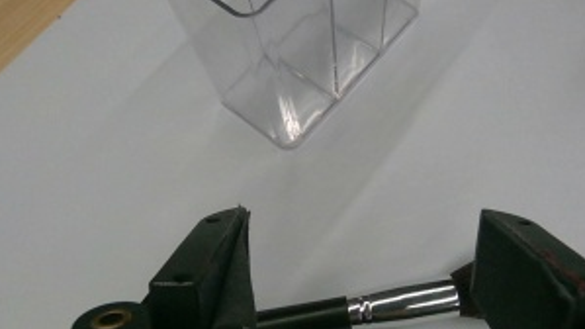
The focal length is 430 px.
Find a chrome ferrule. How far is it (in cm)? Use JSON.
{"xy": [388, 308], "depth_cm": 19.5}
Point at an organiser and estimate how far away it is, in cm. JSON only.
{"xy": [288, 38], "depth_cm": 17.0}
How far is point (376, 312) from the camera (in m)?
0.195
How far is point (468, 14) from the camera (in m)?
0.262
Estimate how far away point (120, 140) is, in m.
0.251
